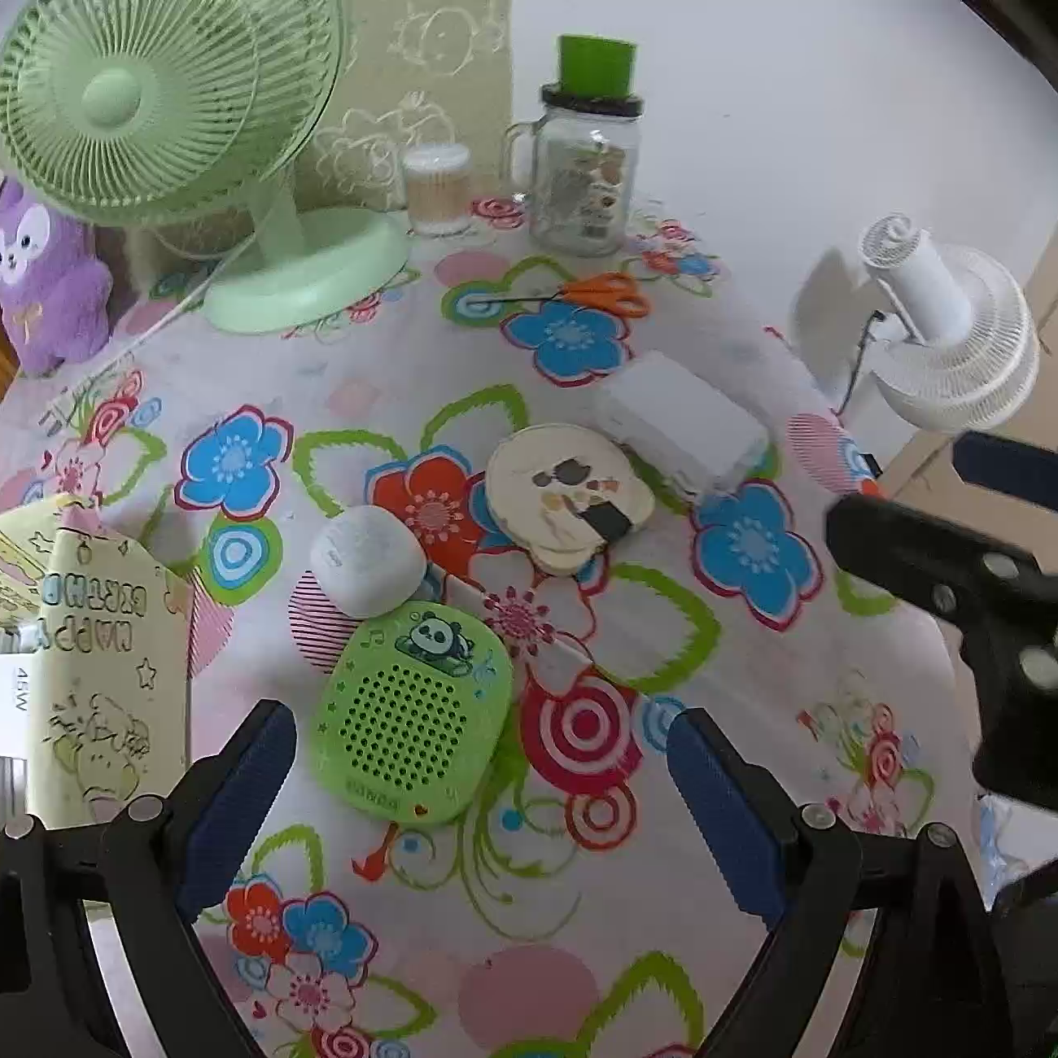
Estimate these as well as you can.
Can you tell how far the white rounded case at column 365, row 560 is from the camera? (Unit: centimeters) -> roughly 20.4 cm
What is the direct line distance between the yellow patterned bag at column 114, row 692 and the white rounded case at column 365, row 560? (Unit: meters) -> roughly 0.116 m
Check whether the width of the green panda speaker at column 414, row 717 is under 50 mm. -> nope
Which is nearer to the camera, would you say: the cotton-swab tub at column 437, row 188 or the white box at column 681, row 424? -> the white box
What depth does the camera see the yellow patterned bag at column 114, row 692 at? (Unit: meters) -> roughly 0.144 m
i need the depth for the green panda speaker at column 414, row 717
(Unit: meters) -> roughly 0.191 m
